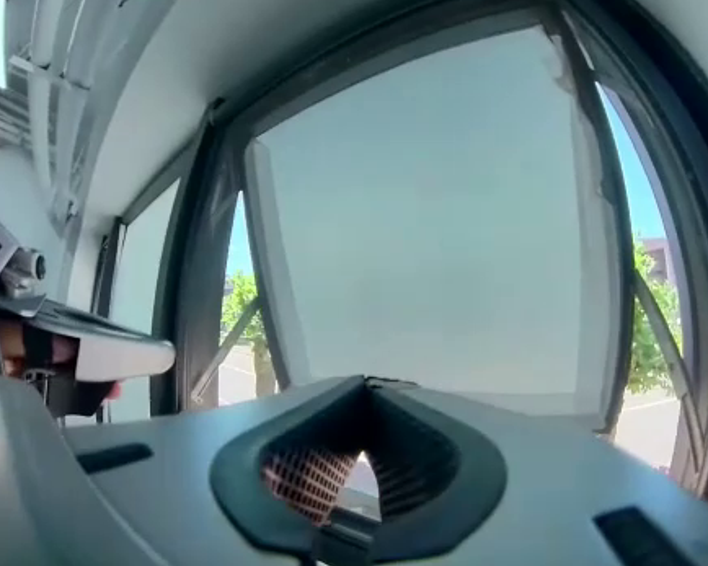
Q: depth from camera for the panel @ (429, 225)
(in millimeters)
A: 443 mm
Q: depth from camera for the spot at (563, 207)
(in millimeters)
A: 315 mm
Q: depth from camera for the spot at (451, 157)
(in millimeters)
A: 395 mm
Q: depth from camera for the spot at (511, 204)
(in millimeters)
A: 361 mm
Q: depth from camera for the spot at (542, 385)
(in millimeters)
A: 387 mm
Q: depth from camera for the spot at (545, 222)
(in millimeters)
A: 337 mm
